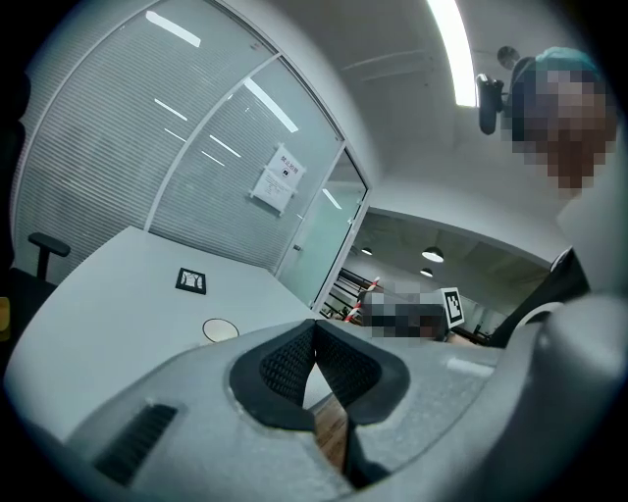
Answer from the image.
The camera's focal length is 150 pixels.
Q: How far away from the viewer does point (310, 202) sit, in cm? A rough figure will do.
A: Around 145 centimetres.
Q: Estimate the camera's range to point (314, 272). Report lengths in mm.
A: About 2075 millimetres from the camera.
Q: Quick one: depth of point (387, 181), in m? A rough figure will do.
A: Roughly 2.29 metres.
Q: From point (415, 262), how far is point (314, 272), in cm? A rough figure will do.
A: Approximately 526 centimetres.
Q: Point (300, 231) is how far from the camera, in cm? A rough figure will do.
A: Close to 147 centimetres.
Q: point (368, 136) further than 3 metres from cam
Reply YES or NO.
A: NO.
